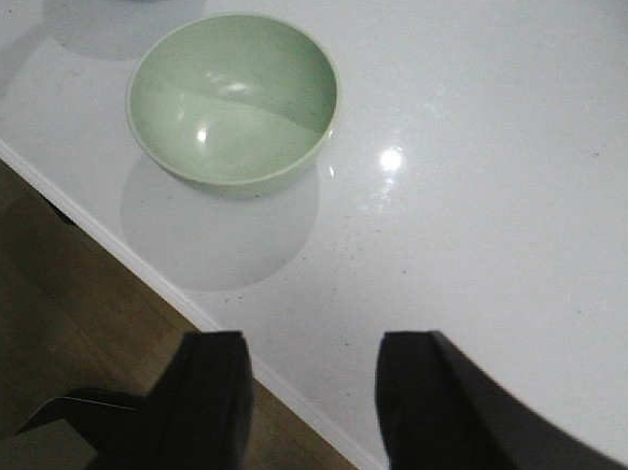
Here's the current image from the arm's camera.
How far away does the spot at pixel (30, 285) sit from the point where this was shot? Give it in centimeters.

Approximately 111.5cm.

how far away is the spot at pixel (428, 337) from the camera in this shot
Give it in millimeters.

Approximately 107mm.

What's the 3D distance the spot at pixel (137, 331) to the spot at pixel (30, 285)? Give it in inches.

Approximately 10.1in.

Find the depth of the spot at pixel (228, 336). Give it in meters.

Approximately 0.106m.

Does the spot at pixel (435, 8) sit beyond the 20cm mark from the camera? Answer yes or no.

Yes.

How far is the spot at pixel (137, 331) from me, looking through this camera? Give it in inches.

Approximately 42.5in.

